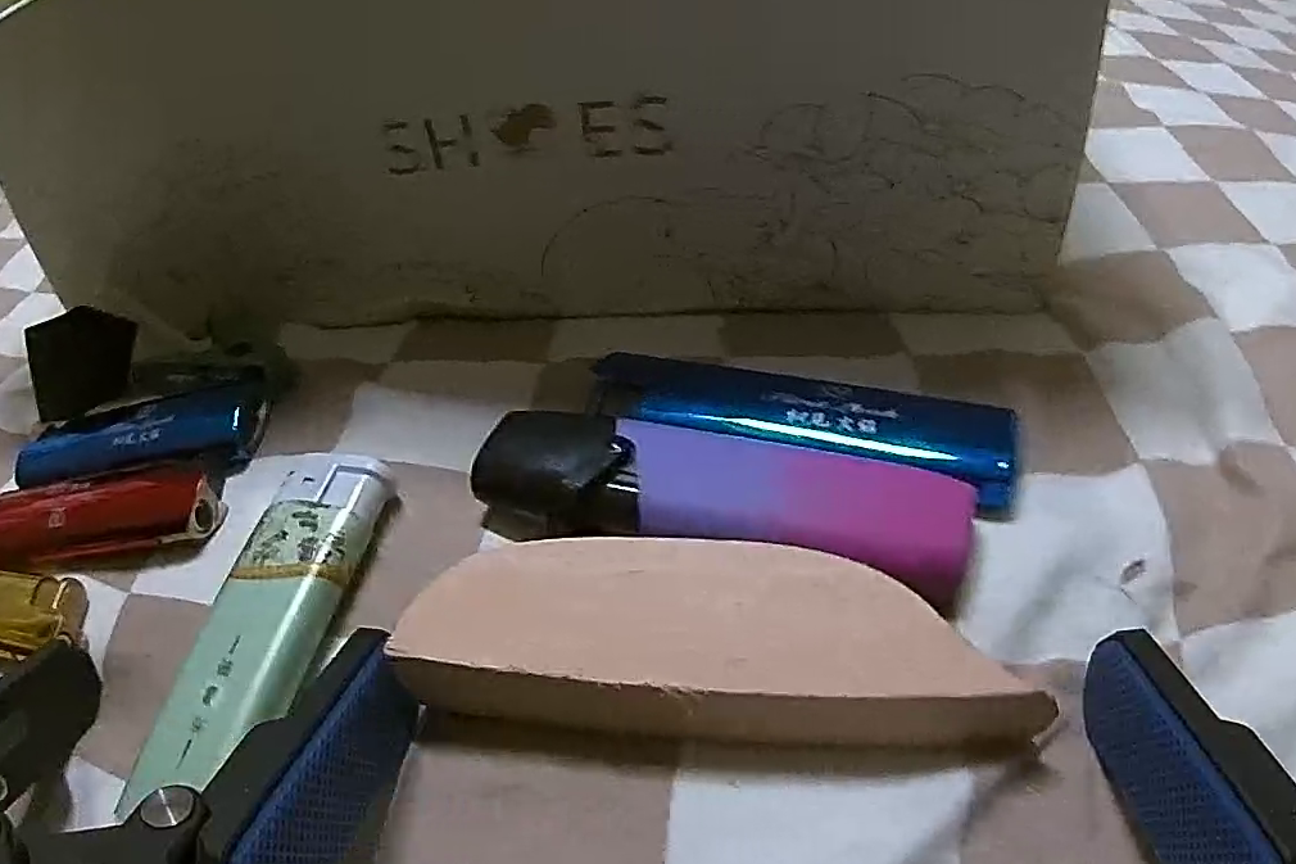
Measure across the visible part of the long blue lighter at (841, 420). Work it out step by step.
Real size ≈ 8.1 cm
Edge pixels: (601, 359), (1017, 465)
Size in pixels = √((1017 - 601)² + (465 - 359)²) = 429 px
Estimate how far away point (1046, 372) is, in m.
0.159
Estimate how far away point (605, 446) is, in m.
0.128
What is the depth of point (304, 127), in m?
0.147
